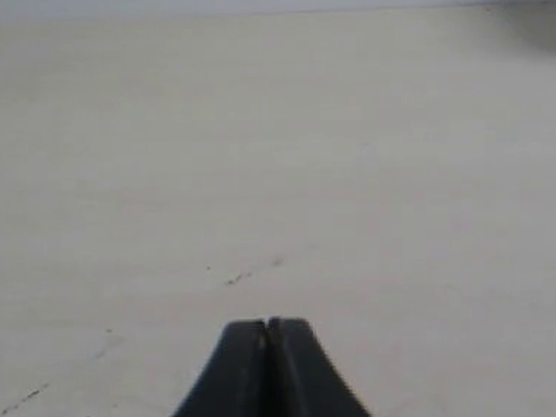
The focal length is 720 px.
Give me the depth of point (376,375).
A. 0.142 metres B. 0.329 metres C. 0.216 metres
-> B
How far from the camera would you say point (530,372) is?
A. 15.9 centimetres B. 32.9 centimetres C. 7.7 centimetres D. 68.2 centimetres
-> B
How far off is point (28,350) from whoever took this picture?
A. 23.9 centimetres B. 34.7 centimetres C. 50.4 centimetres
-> B
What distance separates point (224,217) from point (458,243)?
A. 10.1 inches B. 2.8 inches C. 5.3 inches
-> C
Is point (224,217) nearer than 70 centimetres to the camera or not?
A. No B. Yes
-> B
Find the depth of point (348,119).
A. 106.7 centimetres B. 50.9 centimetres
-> B
